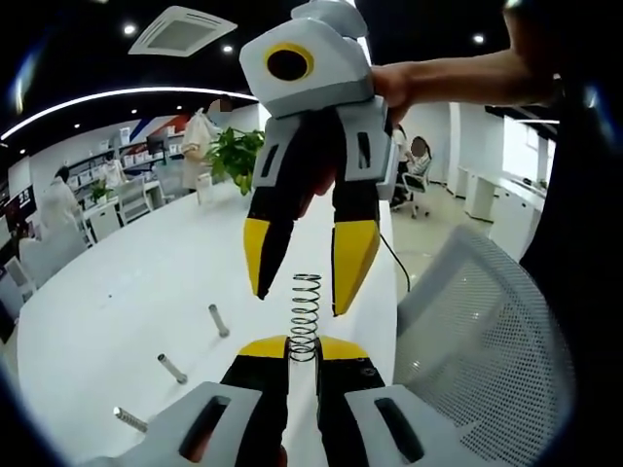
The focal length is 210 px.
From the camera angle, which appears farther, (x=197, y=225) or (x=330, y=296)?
(x=197, y=225)

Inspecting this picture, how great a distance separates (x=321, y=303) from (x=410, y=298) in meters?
0.15

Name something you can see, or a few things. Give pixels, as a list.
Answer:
- spring (306, 316)

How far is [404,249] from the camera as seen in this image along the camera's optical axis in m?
2.02

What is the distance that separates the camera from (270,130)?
0.13 meters

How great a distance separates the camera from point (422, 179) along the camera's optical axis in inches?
96.09

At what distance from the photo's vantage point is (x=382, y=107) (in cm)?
10.1

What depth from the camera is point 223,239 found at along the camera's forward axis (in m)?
0.55

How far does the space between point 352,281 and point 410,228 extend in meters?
2.72

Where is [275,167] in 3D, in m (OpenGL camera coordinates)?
(-0.020, 0.049, -0.126)

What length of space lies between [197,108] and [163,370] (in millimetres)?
7038

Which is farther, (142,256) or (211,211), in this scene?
(211,211)

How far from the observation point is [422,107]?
390.8cm

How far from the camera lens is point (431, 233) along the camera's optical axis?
2308mm

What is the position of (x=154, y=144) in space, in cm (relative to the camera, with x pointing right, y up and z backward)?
(-299.2, 194.1, -287.5)

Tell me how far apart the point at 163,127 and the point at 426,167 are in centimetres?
647.5

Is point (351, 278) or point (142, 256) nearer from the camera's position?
point (351, 278)

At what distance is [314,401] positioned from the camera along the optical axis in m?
0.18
